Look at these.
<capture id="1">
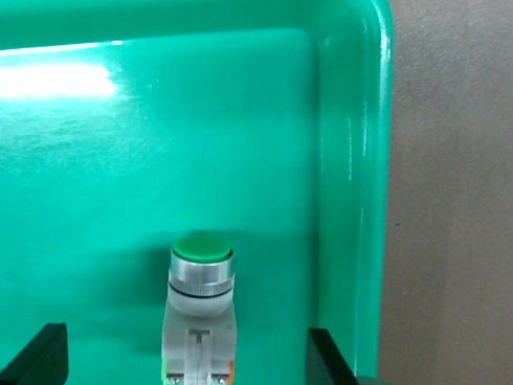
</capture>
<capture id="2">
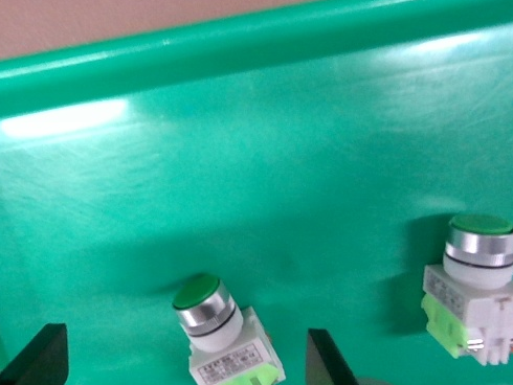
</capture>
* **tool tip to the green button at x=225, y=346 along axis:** 0.024 metres
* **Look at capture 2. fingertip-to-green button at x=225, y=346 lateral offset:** right: 0.016 metres
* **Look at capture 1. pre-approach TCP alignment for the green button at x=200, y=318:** right: 0.005 metres, then up: 0.014 metres
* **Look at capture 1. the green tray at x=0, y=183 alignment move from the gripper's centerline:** left: 0.084 metres, then up: 0.067 metres
